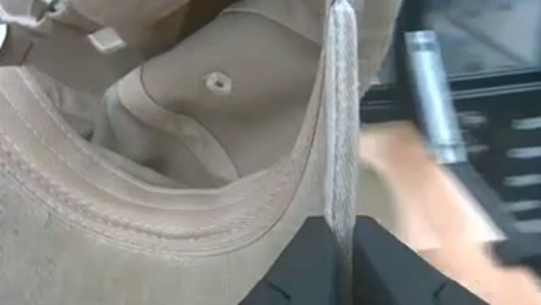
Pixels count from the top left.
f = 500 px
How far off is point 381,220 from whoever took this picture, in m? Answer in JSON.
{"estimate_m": 0.400}
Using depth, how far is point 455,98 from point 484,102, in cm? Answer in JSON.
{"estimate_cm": 3.7}
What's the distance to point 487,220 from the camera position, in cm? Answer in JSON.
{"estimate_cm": 41.9}
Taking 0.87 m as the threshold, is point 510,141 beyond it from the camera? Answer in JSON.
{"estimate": false}
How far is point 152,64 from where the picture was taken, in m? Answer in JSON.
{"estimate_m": 0.187}
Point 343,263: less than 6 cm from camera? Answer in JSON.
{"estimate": false}
